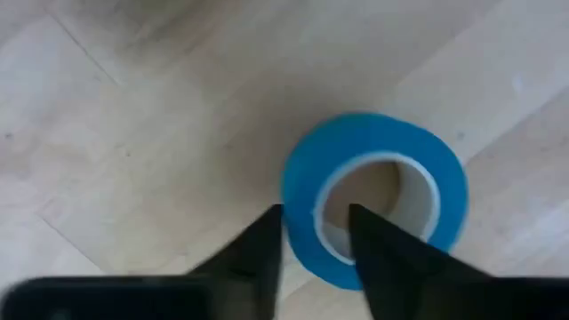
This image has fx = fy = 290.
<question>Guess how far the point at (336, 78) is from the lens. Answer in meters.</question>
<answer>I'd say 0.101 m.</answer>
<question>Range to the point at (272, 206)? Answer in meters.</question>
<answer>Looks like 0.100 m.</answer>
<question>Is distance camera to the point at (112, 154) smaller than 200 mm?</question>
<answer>yes</answer>
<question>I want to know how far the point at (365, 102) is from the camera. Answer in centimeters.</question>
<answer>Roughly 10.4 cm from the viewpoint.</answer>
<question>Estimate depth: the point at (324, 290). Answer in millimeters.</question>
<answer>Somewhere near 127 mm.</answer>
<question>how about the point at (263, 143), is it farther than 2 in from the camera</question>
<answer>yes</answer>
